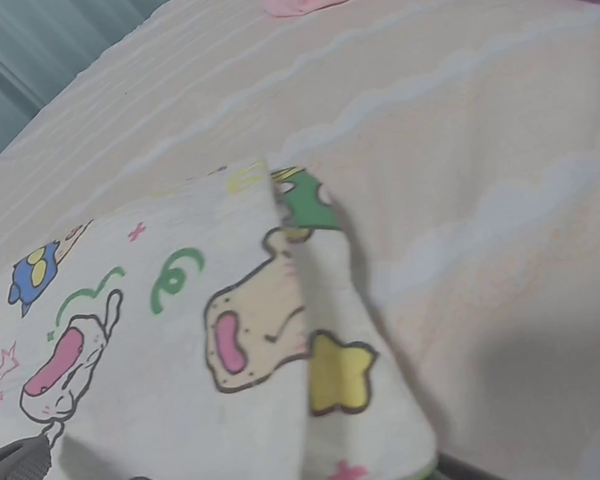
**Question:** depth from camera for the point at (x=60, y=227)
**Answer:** 21.1 cm

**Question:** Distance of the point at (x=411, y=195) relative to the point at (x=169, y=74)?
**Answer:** 31.3 cm

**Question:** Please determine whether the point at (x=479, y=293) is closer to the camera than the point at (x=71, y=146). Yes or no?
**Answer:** Yes

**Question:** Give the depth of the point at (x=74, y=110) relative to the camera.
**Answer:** 49.0 cm

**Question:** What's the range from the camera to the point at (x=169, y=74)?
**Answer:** 31.6 cm

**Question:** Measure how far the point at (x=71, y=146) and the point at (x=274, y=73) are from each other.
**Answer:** 30.5 cm

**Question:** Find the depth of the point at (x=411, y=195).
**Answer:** 11.6 cm

